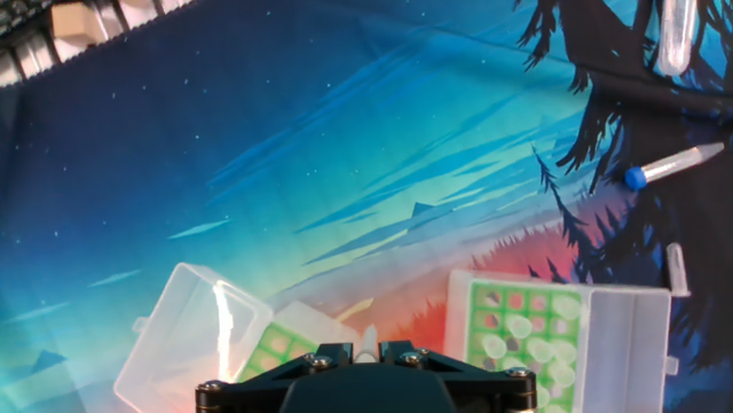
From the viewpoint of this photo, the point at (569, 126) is 54.2 centimeters away.
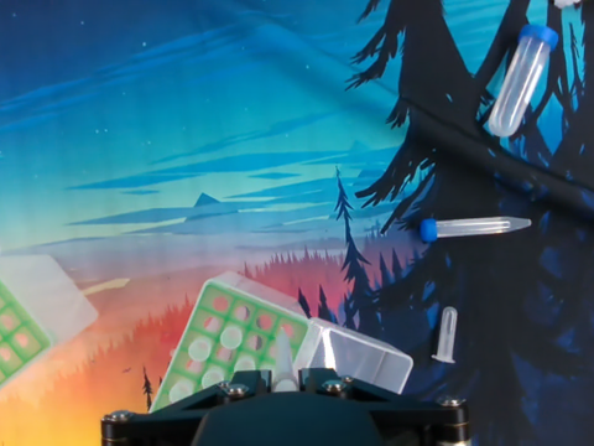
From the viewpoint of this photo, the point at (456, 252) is 55.5 centimeters away.
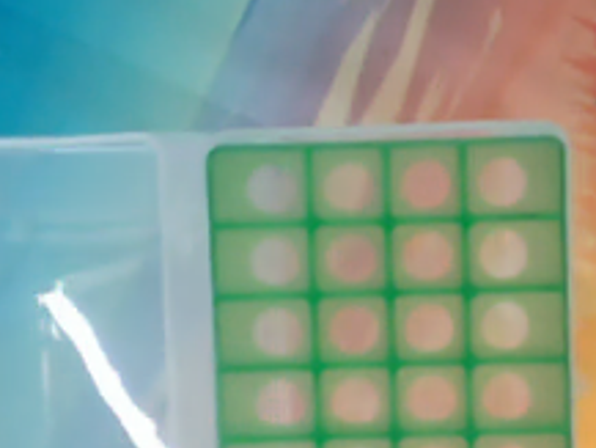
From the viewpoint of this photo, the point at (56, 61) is 42.6 centimeters away.
